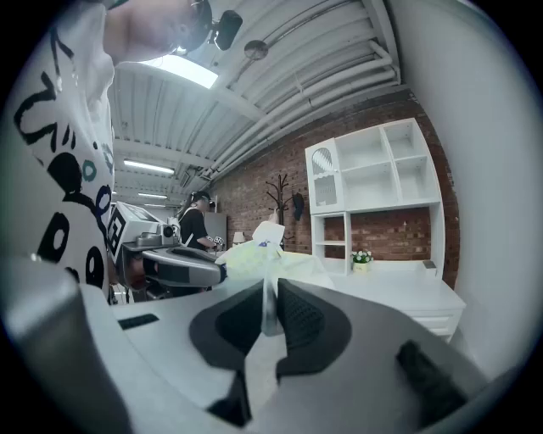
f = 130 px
Give me the depth of the spot at (294,303). Give it in millimeters.
80mm

Find the distance between the spot at (328,180) and the spot at (294,303). Give it in millimeters.
1108mm

Which is further into the scene, the spot at (320,123) or the spot at (340,252)?
The spot at (320,123)

Distance from camera to the spot at (198,150) minus distance to the spot at (328,180): what is it? Give it in millimeters.
1648mm

The spot at (222,220): more than 6800mm from the lens or not? True or false?
False

Q: distance between the spot at (340,252) and the spot at (362,242)? Give it in millimeters.
234mm

Estimate depth: the spot at (362,242). Give it in millimeters.
1058mm

